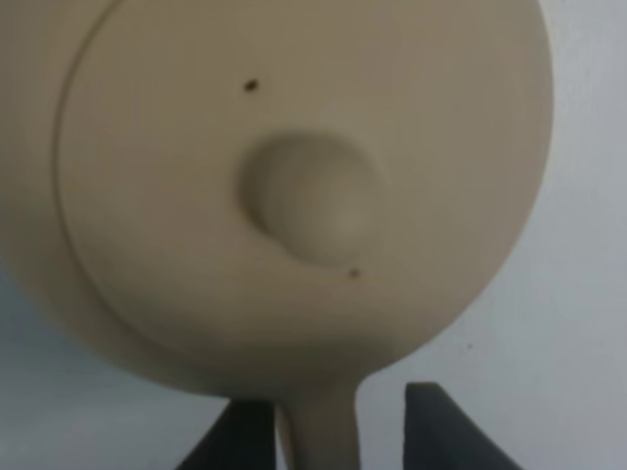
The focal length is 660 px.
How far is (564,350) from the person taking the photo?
0.185m

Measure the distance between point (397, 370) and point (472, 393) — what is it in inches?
0.98

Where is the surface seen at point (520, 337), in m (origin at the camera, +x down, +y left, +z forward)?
(0.028, -0.056, 0.180)

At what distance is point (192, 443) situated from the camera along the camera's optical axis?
0.576ft

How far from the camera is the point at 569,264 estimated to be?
0.566ft

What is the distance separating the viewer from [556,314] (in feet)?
0.587

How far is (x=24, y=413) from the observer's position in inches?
6.41

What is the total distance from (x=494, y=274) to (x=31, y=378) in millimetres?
115

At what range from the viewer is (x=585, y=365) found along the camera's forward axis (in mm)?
188

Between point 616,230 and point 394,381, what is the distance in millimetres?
70

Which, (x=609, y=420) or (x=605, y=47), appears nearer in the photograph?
(x=605, y=47)

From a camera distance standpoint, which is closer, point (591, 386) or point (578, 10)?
point (578, 10)

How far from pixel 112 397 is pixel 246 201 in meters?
0.097

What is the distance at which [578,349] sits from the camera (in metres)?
0.186

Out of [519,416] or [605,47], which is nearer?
[605,47]

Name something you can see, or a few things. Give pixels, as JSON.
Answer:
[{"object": "loop handle", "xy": [324, 445]}, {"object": "lid knob", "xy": [309, 197]}]

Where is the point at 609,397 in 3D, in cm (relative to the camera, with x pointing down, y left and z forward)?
(4.8, -8.7, 19.6)

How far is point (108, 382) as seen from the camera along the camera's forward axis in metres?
0.163
